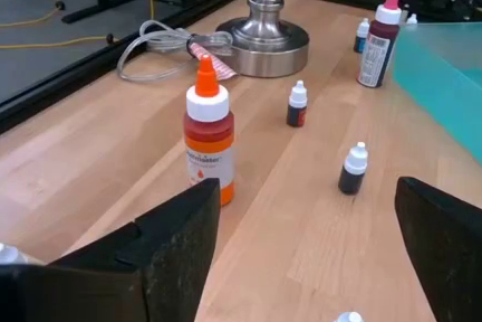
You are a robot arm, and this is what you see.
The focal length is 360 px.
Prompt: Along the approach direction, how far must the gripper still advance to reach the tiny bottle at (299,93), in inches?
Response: 10.0 in

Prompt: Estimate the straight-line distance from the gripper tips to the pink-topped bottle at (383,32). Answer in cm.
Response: 34.8 cm

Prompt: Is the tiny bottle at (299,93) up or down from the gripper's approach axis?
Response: down

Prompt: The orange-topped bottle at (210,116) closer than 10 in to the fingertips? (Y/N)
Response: Y

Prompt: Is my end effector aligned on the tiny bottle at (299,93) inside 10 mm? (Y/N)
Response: N

